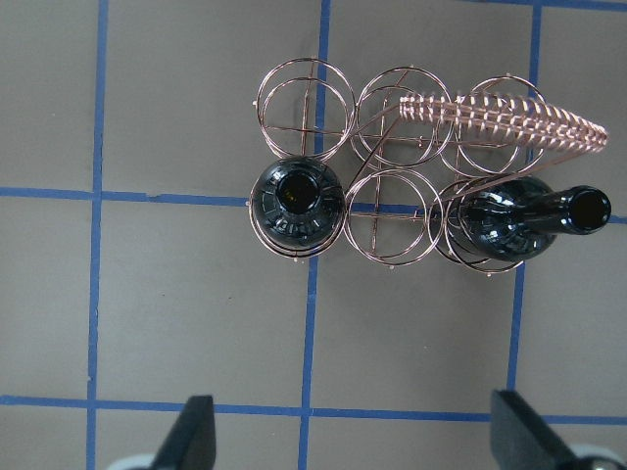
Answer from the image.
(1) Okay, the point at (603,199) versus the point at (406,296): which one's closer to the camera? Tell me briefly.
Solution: The closer one is the point at (603,199).
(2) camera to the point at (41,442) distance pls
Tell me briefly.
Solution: Looks like 52.2 centimetres.
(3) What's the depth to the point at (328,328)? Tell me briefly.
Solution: Maybe 52.2 centimetres.
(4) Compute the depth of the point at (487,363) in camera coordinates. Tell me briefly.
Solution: It's 52.9 centimetres away.
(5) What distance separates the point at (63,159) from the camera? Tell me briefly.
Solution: Maybe 50.2 centimetres.
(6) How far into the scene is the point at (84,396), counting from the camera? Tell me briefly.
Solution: 52.0 centimetres, roughly.
